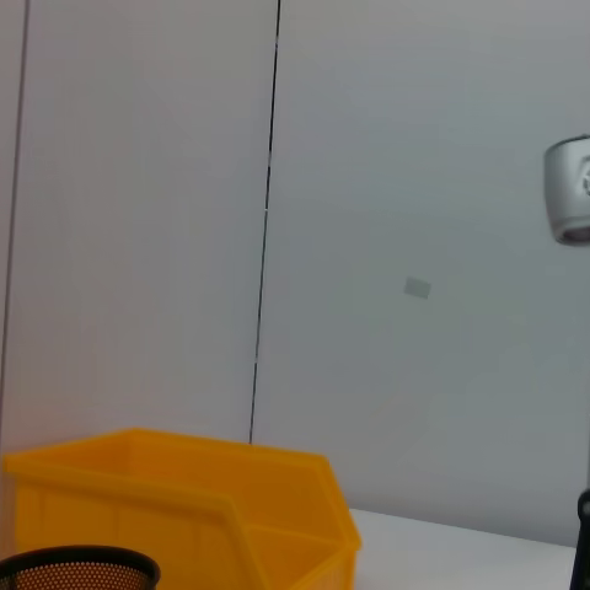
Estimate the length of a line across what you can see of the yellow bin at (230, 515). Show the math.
Physical size ≈ 23.3 cm
Opposite edges: (14, 510), (347, 510)
Apparent size = 347 − 14 = 333 px
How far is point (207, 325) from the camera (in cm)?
81.2
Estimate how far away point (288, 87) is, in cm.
91.9
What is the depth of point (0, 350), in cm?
54.5
